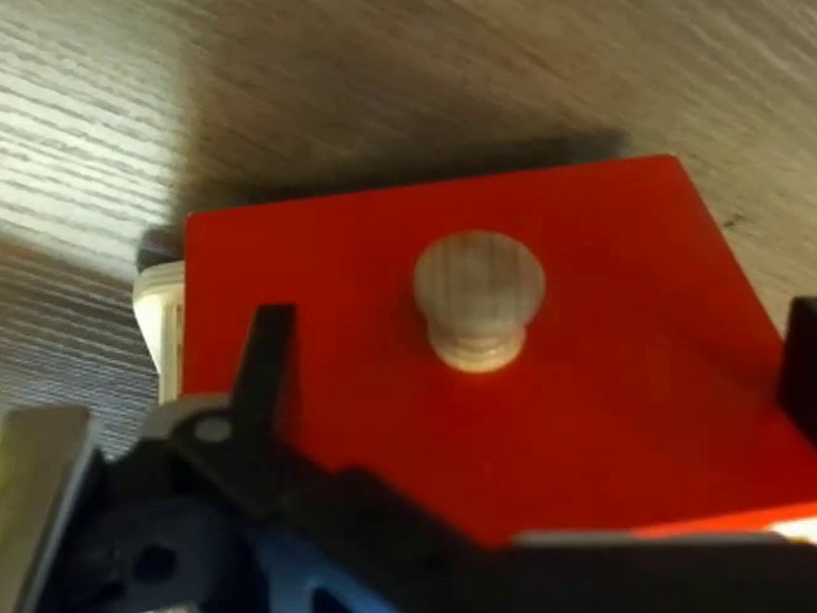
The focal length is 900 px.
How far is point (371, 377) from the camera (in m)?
0.171
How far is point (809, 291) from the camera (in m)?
0.289
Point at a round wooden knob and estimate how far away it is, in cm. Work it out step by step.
Location: (477, 299)
Edge pixels: (479, 230), (479, 372)
Apparent size = 372 − 230 = 142 px
Actual size ≈ 2.7 cm
Distance from the camera = focal length × actual size ÷ apparent size = 900 × 2.7 ÷ 142 = 17.1 cm
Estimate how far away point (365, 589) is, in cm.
8.1
